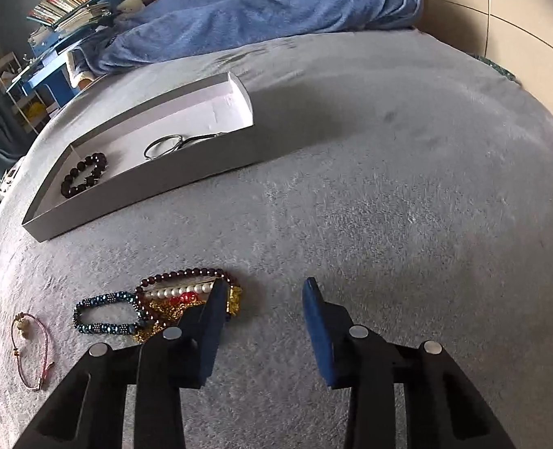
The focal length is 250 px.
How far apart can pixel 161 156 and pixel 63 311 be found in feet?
0.526

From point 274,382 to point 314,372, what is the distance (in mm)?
21

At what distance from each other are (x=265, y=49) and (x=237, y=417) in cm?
67.0

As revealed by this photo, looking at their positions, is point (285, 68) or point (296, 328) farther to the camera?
point (285, 68)

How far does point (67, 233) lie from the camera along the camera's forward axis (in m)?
0.203

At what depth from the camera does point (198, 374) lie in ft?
0.195

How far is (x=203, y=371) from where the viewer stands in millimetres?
63

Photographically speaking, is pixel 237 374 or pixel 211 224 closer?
pixel 237 374

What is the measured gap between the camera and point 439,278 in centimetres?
12.7

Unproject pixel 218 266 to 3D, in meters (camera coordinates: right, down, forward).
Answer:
(-0.037, 0.027, 0.158)

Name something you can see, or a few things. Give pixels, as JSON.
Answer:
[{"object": "blue bead bracelet", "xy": [108, 313]}, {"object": "dark red bead bracelet", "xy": [182, 274]}]

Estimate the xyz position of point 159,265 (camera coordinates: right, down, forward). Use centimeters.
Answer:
(-8.3, 2.9, 16.5)

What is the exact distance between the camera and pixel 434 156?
0.192 metres

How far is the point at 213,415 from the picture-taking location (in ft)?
0.324

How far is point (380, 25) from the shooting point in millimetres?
586

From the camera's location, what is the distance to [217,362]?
4.67 inches

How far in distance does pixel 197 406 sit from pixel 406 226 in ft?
0.550

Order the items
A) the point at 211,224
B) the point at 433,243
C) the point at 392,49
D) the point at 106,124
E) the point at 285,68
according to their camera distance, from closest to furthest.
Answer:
the point at 433,243, the point at 211,224, the point at 106,124, the point at 285,68, the point at 392,49
